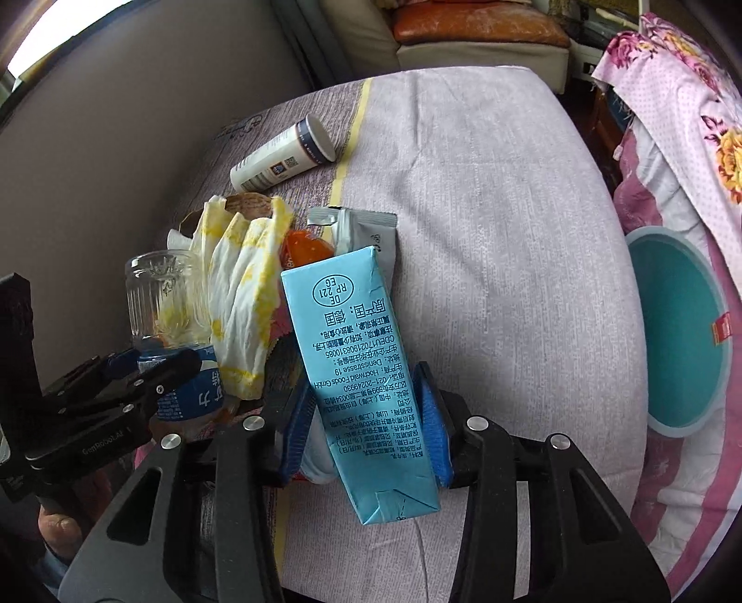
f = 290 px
Ignore everything else; how wide is the blue milk carton located at [357, 371] in mm? Answer: I'd estimate 37 mm.
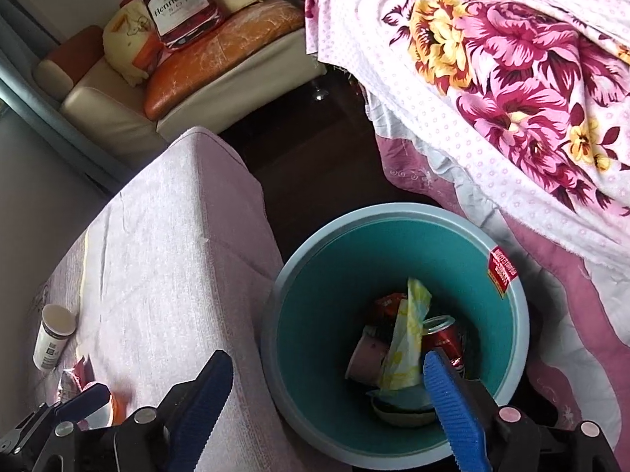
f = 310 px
Ignore everything else; how wide is the pink paper cup located at [367, 357] in mm? Answer: I'd estimate 40 mm.
